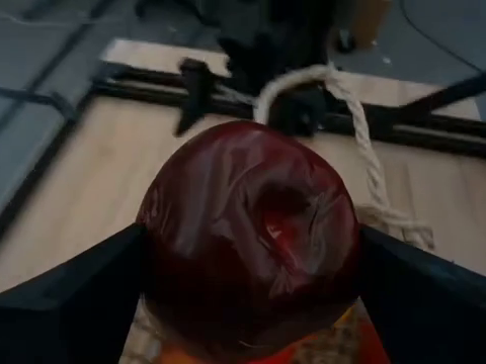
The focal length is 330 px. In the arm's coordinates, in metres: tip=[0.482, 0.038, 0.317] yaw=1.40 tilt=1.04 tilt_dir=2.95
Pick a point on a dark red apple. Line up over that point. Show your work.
Dark red apple: pixel (251, 233)
Where the gripper would land: (253, 242)
Error right in the image ≈ -0.003 m
Error up in the image ≈ -0.012 m (as if seen from straight overhead; perspective puts the point's pixel above the landing spot)
Image right, in the arm's axes = (cos(yaw), sin(yaw)) = (cos(1.40), sin(1.40)) = (0.170, 0.985)
Image up, in the arm's axes = (-sin(yaw), cos(yaw)) = (-0.985, 0.170)
Move = error right × image right + error up × image up = -0.003 × (0.170, 0.985) + (-0.012) × (-0.985, 0.170) = (0.011, -0.005) m
Goal = tip + move = (0.482, 0.038) + (0.011, -0.005) = (0.493, 0.033) m
Length of the move = √(0.011² + (-0.005)²) = 0.012 m
Lined up to begin with (within 0.02 m)? 0.012 < 0.02, so yes
